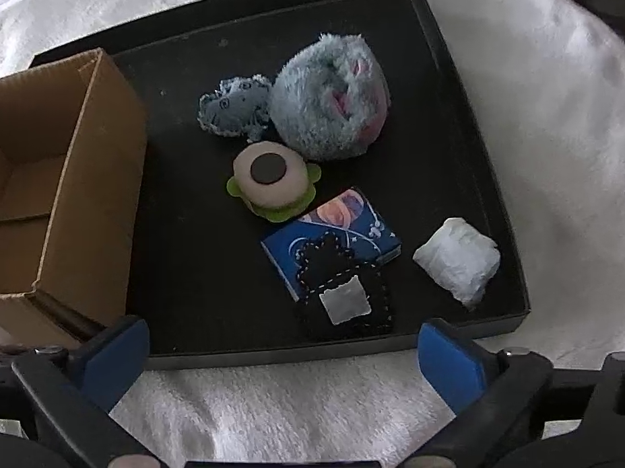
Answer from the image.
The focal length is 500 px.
Question: Splitting the image down the middle and listing items per half, on which half's list, left or right, does the shallow black rectangular tray at (204, 286) not appear?
Answer: Right.

Question: To drag the box at (13, 237) away from the centre of the photo, which way should it be pulled, left or right?
Answer: Left.

Question: Photographed from the same distance, which would take up more pixels in the image, the box at (13, 237) or the grey fluffy toy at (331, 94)?
Answer: The box.

Question: Scanned at equal distance, which of the grey fluffy toy or the box at (13, 237) would fill more pixels of a time-of-flight sensor's image?
Answer: The box.

